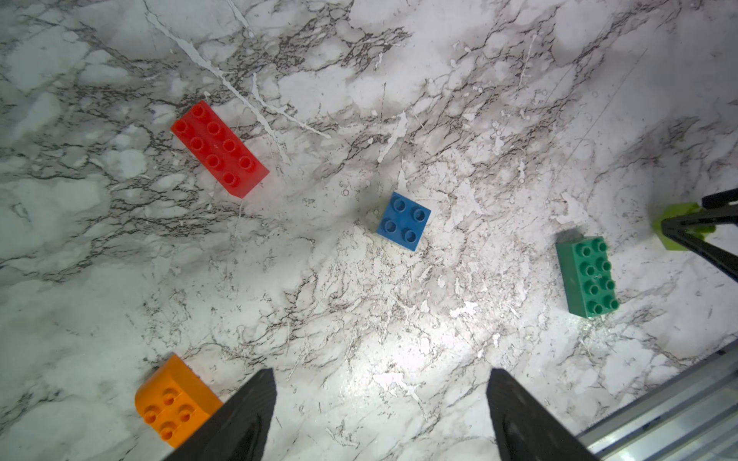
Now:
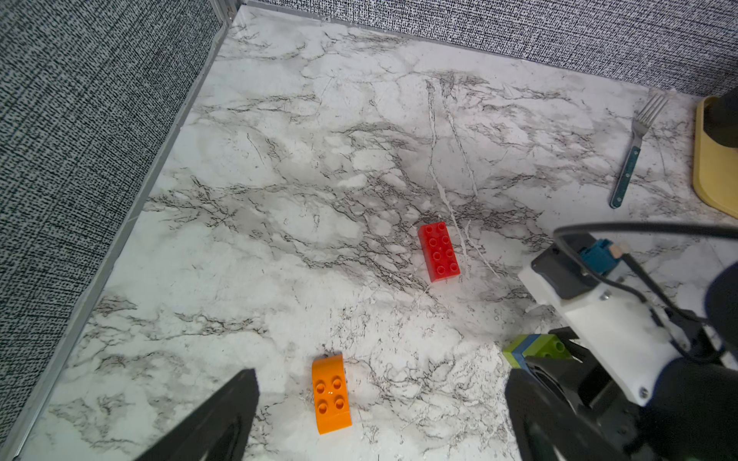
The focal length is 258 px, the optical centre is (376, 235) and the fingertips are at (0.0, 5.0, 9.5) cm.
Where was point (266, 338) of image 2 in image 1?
[65, 398]
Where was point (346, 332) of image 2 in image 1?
[164, 328]
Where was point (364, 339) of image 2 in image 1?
[192, 320]
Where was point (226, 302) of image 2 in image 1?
out of view
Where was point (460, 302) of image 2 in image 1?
[292, 201]
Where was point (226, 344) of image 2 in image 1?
out of view
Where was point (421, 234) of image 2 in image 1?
[182, 140]
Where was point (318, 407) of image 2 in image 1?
[162, 433]
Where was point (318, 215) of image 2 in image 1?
[19, 203]
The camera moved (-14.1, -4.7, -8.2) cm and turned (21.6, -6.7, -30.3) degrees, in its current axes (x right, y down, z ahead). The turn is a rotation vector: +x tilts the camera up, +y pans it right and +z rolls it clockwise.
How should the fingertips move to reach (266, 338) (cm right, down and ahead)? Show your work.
In image 1: (65, 398)
Lens distortion: small
Without the rotation = (65, 398) rotated by (-21.6, 6.7, 30.3) degrees = (18, 319)
Shift in x = 18 - 266 = -248 px
Pixels from centre = 18 - 376 = -358 px
Depth = (focal length * move right - pixels from centre * move ahead) / shift = (258 * (-14.1) - (-358) * (-8.2)) / (-248) = (-3637.8 - 2935.6) / (-248) = -6573.4 / (-248) = 26.5 cm
Right of the camera ≈ -11.4 cm
Down from the camera ≈ 9.9 cm
Offset = (right, down, depth) - fingertips = (-11.4, 9.9, 26.5) - (0.0, 5.0, 9.5) = (-11.4, 4.9, 17.0) cm
Is that point where the fingertips would close? no
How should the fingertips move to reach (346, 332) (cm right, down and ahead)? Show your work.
In image 1: (164, 328)
Lens distortion: small
Without the rotation = (164, 328) rotated by (-21.6, 6.7, 30.3) degrees = (144, 309)
Shift in x = 144 - 346 = -202 px
Pixels from centre = 144 - 376 = -232 px
Depth = (focal length * move right - pixels from centre * move ahead) / shift = (258 * (-14.1) - (-232) * (-8.2)) / (-202) = (-3637.8 - 1902.4) / (-202) = -5540.2 / (-202) = 27.4 cm
Right of the camera ≈ -3.3 cm
Down from the camera ≈ 9.7 cm
Offset = (right, down, depth) - fingertips = (-3.3, 9.7, 27.4) - (0.0, 5.0, 9.5) = (-3.3, 4.7, 17.9) cm
Is that point where the fingertips would close? no
